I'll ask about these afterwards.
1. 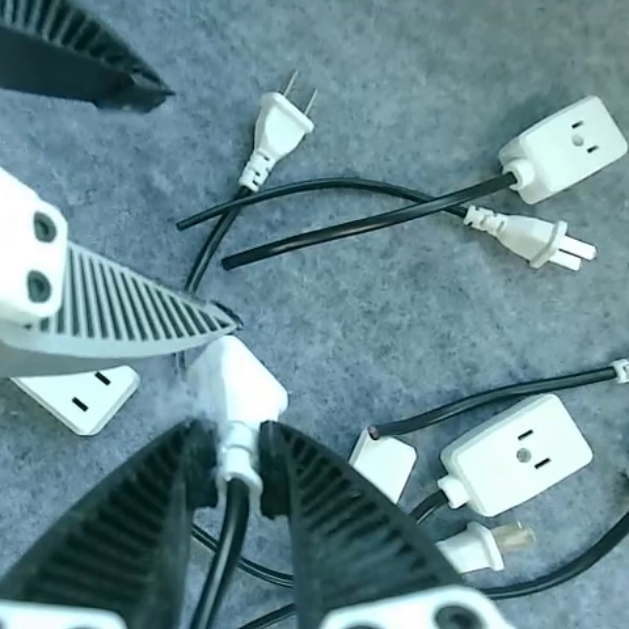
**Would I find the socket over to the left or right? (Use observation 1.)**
left

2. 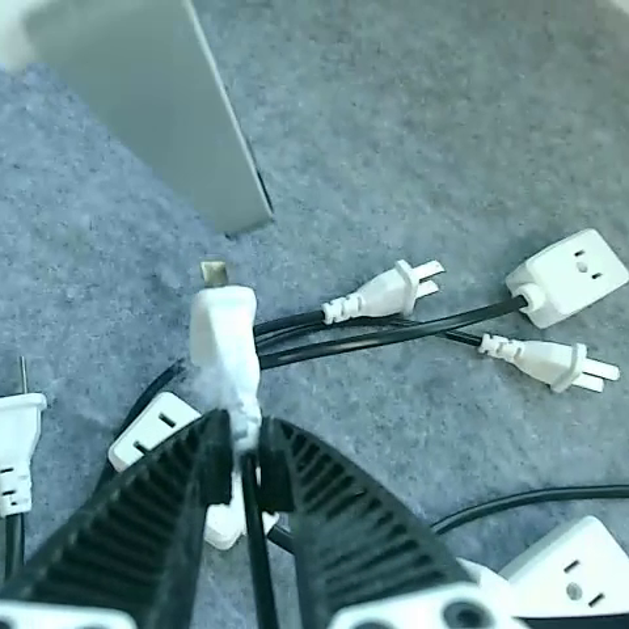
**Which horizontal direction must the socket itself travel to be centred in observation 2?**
left

